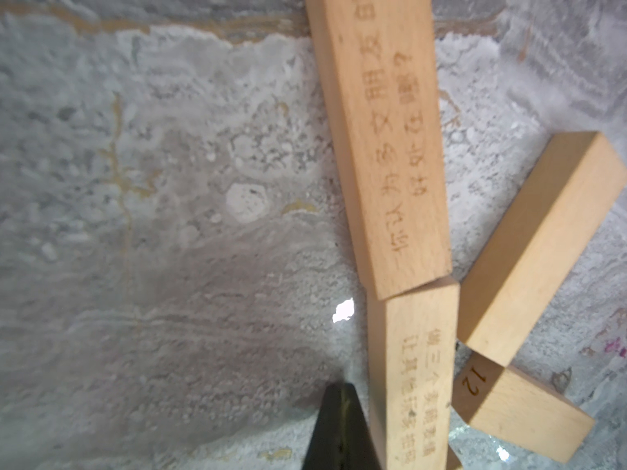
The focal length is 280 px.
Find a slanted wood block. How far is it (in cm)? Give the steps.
Location: (574, 184)
Edge pixels: (501, 219), (573, 264)
Apparent size = √((573 − 501)² + (264 − 219)²) = 85 px
True size ≈ 2.8 cm
Depth = focal length × true size ÷ apparent size = 280 × 2.8 ÷ 85 = 9.2 cm
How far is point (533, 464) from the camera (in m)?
0.15
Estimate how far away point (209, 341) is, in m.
0.08
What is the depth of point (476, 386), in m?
0.11
